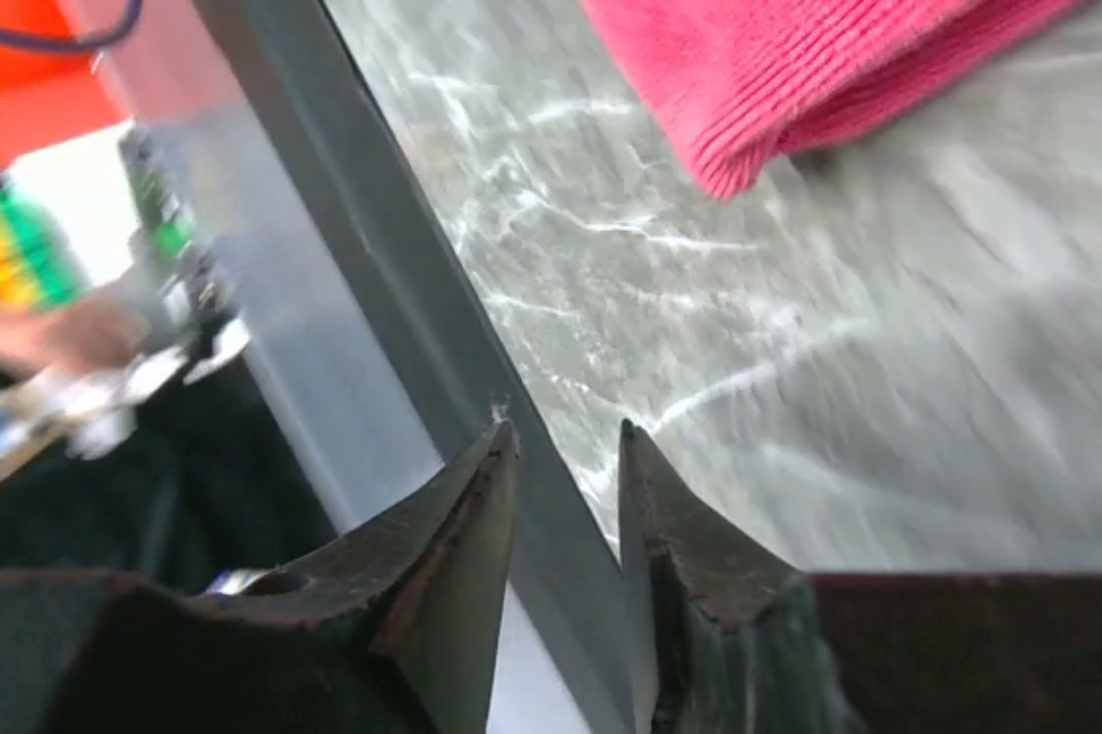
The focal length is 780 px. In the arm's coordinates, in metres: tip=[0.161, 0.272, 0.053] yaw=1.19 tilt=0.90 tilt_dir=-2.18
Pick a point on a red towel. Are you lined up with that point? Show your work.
Red towel: pixel (776, 14)
Spot straight below the gripper: (725, 350)
Offset right in the image ≈ 0.015 m
Offset up in the image ≈ 0.078 m
Image right, in the arm's axes = (cos(yaw), sin(yaw)) = (cos(1.19), sin(1.19)) = (0.372, 0.928)
Image up, in the arm's axes = (-sin(yaw), cos(yaw)) = (-0.928, 0.372)
Move = offset right * image right + offset up * image up = 0.015 * (0.372, 0.928) + 0.078 * (-0.928, 0.372) = (-0.067, 0.043) m
Goal = tip + move = (0.161, 0.272) + (-0.067, 0.043) = (0.094, 0.315) m
Length of the move = sqrt((-0.067)^2 + 0.043^2) = 0.080 m
Lined up (within 0.02 m)? 0.080 >= 0.02, so no
